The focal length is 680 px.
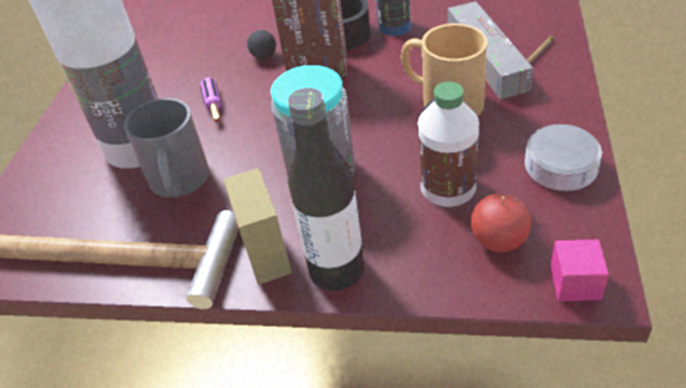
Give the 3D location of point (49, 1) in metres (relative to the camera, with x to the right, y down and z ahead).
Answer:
(-0.300, -0.197, 0.705)

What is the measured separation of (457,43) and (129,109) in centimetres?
41.5

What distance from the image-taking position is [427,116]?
0.71 m

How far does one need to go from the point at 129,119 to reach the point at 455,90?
14.89 inches

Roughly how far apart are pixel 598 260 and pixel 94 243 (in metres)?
0.53

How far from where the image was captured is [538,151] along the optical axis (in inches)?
30.19

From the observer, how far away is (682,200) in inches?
72.95

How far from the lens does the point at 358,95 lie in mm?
928

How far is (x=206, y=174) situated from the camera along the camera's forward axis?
0.84 meters

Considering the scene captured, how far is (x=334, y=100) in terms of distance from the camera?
72.0 cm

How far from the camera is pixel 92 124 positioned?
2.726 feet

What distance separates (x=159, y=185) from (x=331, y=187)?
295mm

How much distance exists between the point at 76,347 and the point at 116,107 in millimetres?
1131

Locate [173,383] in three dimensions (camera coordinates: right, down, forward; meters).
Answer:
(-0.395, 0.444, 1.651)

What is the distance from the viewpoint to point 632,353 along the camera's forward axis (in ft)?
5.12

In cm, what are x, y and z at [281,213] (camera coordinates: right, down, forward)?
(-7.1, 2.3, 79.2)

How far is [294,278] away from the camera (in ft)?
2.38
